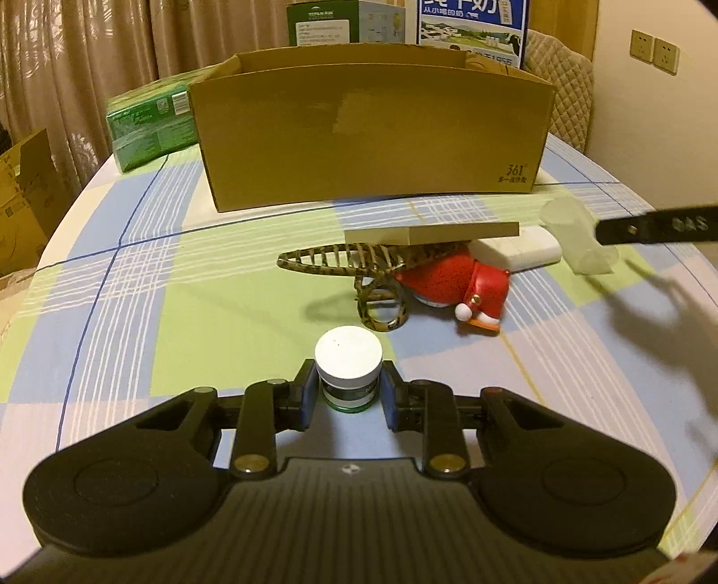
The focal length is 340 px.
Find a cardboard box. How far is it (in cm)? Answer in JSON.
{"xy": [295, 124], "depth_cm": 24.9}
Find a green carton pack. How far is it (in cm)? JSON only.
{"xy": [325, 21], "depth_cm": 39.4}
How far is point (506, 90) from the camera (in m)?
0.239
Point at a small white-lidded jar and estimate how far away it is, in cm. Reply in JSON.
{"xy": [348, 353], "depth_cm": 14.2}
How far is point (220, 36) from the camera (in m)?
1.048
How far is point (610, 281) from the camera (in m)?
0.227
